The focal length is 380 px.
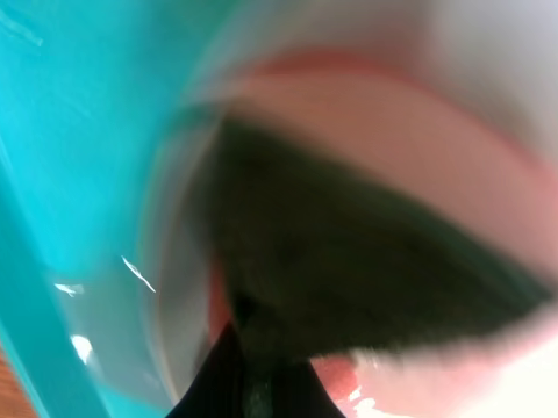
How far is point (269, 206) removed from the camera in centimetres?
8.7

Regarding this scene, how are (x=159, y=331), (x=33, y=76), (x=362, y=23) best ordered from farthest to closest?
(x=159, y=331) > (x=33, y=76) > (x=362, y=23)

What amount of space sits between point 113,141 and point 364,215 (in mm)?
63

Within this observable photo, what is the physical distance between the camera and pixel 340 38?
7.0 centimetres

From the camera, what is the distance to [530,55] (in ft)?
0.21

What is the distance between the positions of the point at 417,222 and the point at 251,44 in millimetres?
50

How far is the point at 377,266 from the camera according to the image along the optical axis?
8.7 cm

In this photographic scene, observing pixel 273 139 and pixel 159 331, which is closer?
pixel 273 139

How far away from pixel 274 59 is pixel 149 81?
0.099 ft

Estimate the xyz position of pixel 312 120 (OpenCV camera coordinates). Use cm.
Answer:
(0.7, -1.8, 7.7)

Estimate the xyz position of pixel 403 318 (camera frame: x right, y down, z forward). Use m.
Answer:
(0.030, 0.026, 0.092)

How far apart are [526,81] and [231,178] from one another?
5.8 centimetres

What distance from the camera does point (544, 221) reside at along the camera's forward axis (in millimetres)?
76

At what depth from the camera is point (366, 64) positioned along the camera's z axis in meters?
0.07

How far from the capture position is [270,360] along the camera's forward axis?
6.8cm

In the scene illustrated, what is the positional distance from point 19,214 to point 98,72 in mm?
55

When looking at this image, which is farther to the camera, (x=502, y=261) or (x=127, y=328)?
(x=127, y=328)

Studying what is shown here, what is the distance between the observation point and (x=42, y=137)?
96 millimetres

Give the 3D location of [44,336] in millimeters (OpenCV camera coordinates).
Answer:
(-78, 42, 120)

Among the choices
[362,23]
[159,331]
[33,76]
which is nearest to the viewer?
[362,23]

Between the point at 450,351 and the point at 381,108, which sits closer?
the point at 381,108

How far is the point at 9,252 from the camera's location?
109 millimetres
